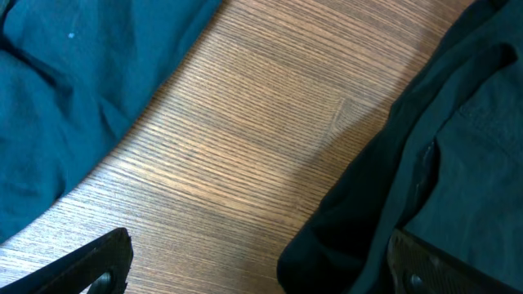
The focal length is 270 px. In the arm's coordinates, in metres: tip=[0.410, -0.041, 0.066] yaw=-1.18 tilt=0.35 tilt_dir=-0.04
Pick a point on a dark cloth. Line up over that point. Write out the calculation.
Dark cloth: pixel (425, 147)
Going straight down, the gripper lands at: (242, 184)
Error right in the picture ≈ 0.120 m
Error up in the picture ≈ 0.024 m
Picture right, in the arm's axes = (cos(yaw), sin(yaw)) = (cos(-1.18), sin(-1.18)) = (0.381, -0.925)
Picture up, in the arm's axes = (-sin(yaw), cos(yaw)) = (0.925, 0.381)
Move = error right · picture right + error up · picture up = 0.120 · (0.381, -0.925) + 0.024 · (0.925, 0.381) = (0.068, -0.102) m
Target = tip + move = (0.410, -0.041) + (0.068, -0.102) = (0.478, -0.143) m
Distance to move = √(0.068² + (-0.102)²) = 0.123 m
Lined up already (within 0.02 m)? 0.123 ≥ 0.02, so no
